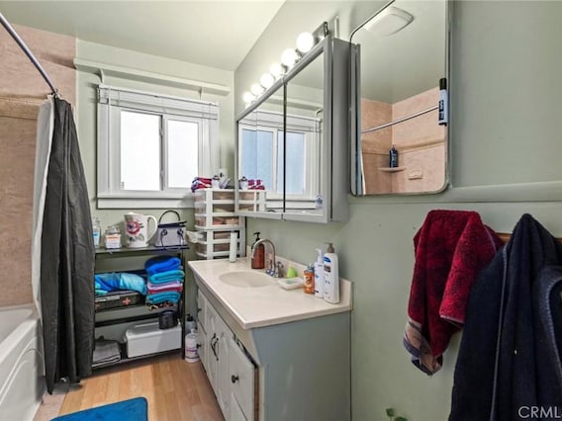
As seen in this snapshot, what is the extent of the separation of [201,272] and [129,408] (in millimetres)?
873

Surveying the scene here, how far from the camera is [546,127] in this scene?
667 millimetres

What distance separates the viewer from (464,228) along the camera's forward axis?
76cm

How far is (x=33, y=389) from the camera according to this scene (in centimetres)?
157

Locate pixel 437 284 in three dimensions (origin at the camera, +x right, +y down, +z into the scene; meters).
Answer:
(0.43, 0.20, 0.80)

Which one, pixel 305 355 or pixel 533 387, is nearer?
pixel 533 387

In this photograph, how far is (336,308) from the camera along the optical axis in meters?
1.21

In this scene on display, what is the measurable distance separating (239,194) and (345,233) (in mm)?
1192

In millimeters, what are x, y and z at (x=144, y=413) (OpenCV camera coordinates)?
(-786, 1173, 1602)

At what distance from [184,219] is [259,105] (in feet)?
3.98

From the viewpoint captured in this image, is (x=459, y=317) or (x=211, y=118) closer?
(x=459, y=317)

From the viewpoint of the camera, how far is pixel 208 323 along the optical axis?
1.75m

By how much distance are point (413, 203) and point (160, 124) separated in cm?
220

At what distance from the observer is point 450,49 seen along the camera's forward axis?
0.86 meters

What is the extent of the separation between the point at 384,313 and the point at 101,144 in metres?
2.32

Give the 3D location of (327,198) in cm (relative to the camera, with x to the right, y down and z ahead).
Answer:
(20, -5, 123)

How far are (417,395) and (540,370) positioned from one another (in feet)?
1.60

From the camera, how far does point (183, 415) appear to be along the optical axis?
162 cm

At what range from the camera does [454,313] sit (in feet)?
2.31

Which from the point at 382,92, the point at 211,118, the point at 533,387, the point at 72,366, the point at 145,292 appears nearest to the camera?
the point at 533,387

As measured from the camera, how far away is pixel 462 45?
835 mm

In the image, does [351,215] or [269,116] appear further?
[269,116]

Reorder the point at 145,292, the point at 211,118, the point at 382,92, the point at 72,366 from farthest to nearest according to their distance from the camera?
the point at 211,118, the point at 145,292, the point at 72,366, the point at 382,92
